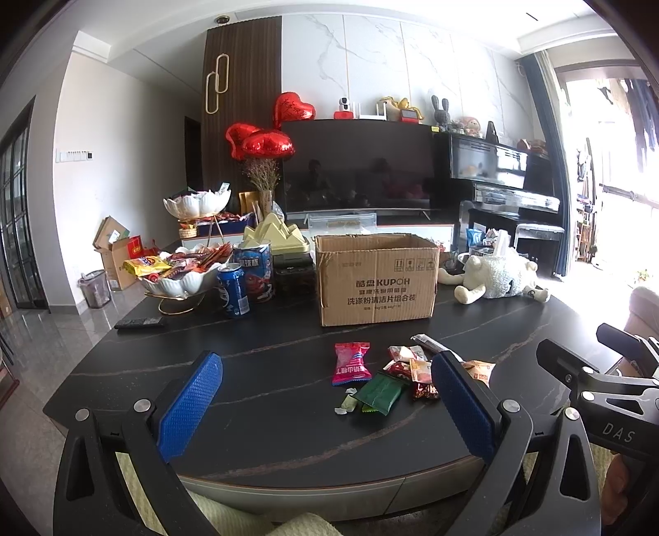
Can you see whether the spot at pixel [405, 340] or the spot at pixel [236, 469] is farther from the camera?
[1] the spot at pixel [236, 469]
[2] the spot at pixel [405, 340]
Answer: 2
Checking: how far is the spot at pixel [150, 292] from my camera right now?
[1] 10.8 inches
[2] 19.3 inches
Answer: 2
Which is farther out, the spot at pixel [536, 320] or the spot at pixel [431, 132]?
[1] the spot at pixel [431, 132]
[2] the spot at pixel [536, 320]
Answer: 1
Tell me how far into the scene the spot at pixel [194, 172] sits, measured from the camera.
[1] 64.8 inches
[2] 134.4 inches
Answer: 2
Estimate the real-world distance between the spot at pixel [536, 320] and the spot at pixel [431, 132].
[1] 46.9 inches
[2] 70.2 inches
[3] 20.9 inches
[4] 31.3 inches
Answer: 2
